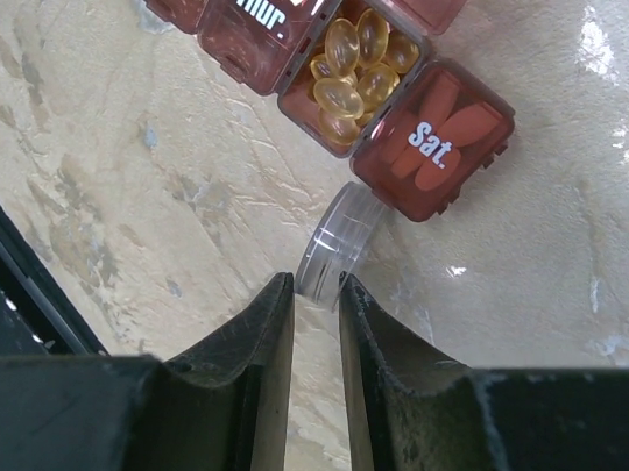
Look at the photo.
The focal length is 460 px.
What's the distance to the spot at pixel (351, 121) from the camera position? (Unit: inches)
Around 5.0 inches
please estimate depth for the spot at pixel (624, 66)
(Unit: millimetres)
Around 115 millimetres
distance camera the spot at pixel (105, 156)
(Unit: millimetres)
Around 192 millimetres
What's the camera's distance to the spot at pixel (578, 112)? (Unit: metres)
Around 0.123 metres
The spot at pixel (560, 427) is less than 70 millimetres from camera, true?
Yes
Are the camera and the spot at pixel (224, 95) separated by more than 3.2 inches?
Yes
